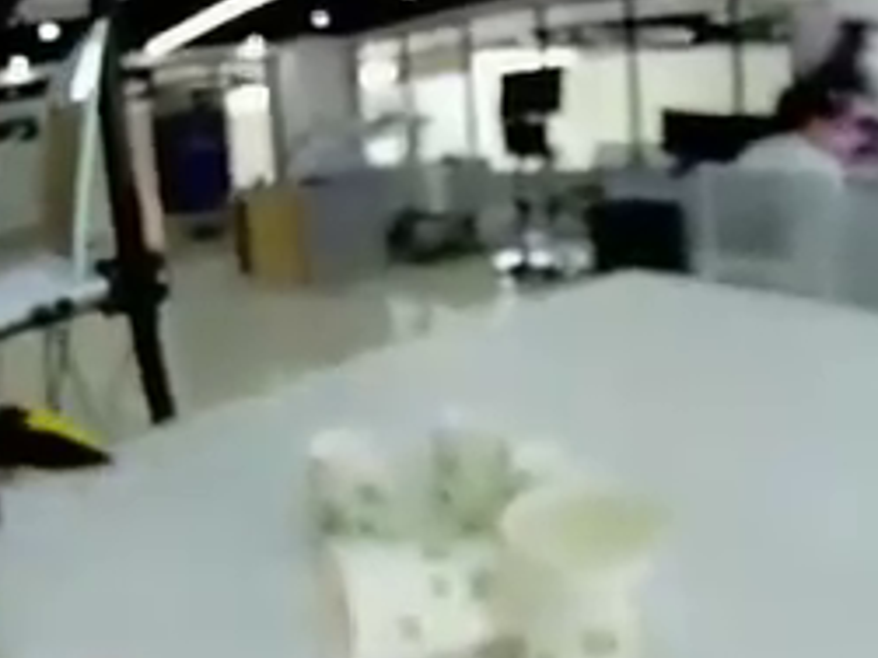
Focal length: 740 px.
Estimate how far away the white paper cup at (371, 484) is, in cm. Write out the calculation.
Actual size ~ 5.5 cm
Endpoints: (309, 484), (407, 484)
Size in pixels = 407 - 309 = 98 px
Distance = focal length * actual size / size in pixels = 740 * 5.5 / 98 = 41.5 cm
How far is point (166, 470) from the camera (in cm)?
61.6
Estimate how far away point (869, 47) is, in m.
2.456
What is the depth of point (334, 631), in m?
0.397
